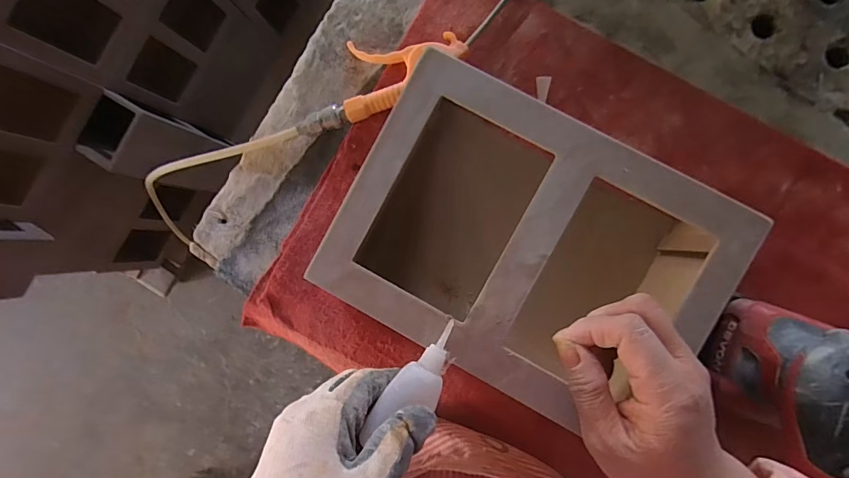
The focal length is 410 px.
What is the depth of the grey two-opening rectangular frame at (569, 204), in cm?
36.1
